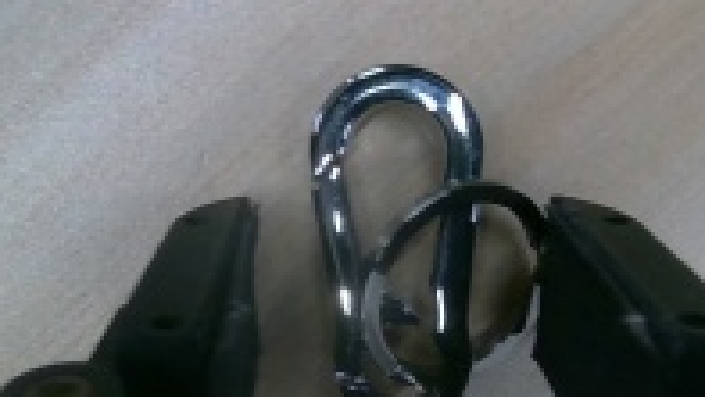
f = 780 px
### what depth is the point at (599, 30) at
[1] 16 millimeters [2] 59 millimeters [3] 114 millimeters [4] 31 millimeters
[3]

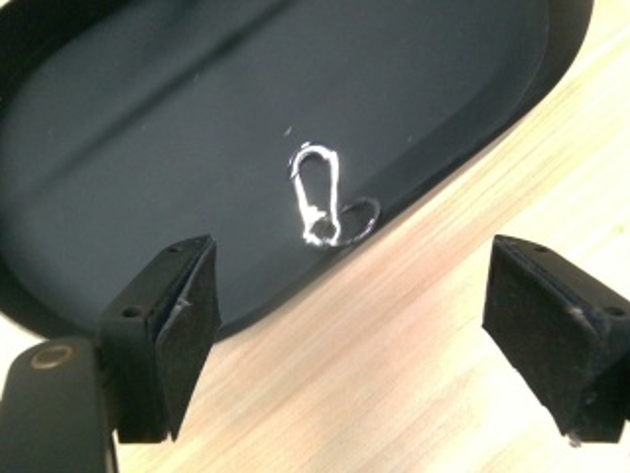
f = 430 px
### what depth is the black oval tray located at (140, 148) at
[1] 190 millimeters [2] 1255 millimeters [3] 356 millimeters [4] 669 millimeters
[1]

